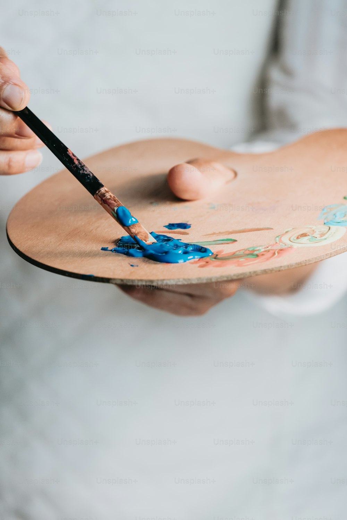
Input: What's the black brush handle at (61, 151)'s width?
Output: 0.4 in
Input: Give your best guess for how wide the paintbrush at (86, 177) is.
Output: 0.4 in
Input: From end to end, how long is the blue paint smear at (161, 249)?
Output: 2.6 in
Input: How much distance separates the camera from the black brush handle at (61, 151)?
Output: 17.6 in
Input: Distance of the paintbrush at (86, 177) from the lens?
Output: 17.5 in
